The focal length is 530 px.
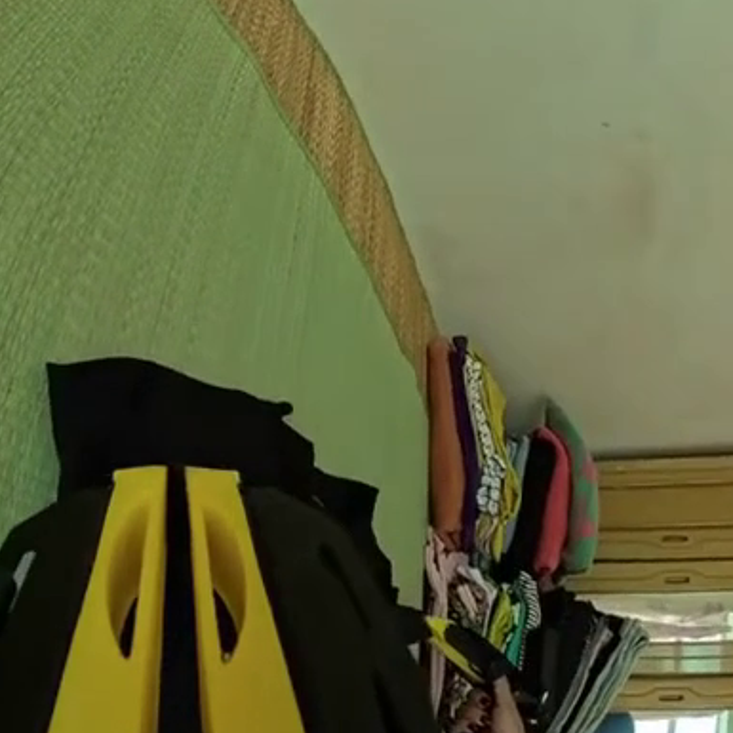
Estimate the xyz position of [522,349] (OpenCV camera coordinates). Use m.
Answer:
(0.468, -0.062, 1.636)

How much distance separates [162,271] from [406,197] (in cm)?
90.9

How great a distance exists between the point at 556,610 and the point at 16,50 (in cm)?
177.3

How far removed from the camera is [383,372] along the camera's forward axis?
933 mm

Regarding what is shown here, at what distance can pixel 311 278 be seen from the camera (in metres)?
0.654

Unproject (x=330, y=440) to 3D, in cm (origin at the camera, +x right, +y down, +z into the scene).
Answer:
(-4.2, 8.7, 64.5)

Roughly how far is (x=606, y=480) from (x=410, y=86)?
5.630ft

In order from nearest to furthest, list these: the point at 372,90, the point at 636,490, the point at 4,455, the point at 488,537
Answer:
the point at 4,455 → the point at 372,90 → the point at 488,537 → the point at 636,490

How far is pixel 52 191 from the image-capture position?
0.272 m

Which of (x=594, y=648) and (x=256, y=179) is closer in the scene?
(x=256, y=179)

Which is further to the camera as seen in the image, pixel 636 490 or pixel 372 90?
pixel 636 490

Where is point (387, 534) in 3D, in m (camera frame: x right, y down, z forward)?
(0.042, 0.268, 0.867)

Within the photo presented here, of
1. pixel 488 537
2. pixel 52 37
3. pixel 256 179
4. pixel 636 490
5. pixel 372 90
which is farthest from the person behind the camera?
pixel 636 490

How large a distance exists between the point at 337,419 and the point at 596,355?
1208mm

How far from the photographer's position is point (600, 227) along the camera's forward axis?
1.219 m

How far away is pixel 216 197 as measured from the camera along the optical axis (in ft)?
1.519

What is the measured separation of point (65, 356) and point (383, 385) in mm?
691

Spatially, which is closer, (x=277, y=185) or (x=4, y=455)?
(x=4, y=455)

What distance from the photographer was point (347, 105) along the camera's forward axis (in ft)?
3.126

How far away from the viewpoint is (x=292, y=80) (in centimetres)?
71.6

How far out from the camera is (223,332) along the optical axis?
0.436 m

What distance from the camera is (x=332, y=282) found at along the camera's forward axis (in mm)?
727

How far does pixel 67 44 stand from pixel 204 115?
0.171 m
